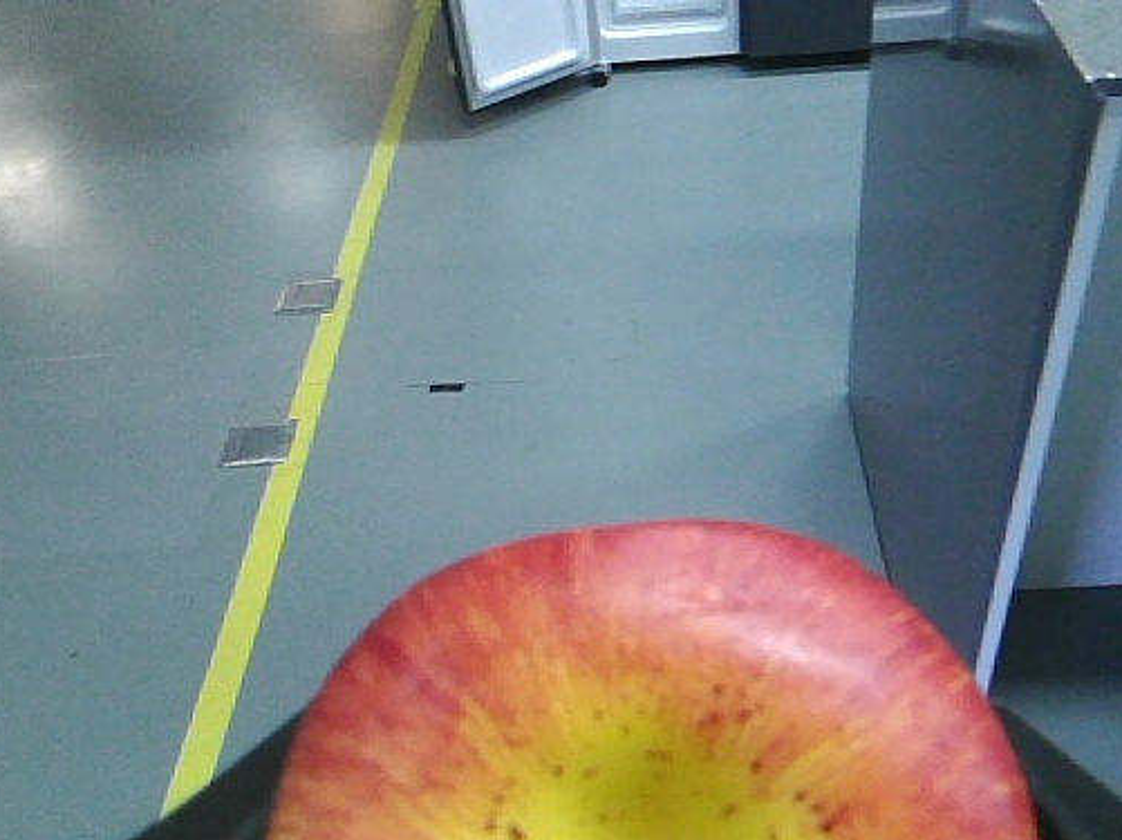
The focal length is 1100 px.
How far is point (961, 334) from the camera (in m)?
1.129
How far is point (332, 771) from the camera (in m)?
0.086
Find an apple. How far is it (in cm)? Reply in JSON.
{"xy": [650, 796], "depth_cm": 8.8}
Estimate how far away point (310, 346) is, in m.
2.155
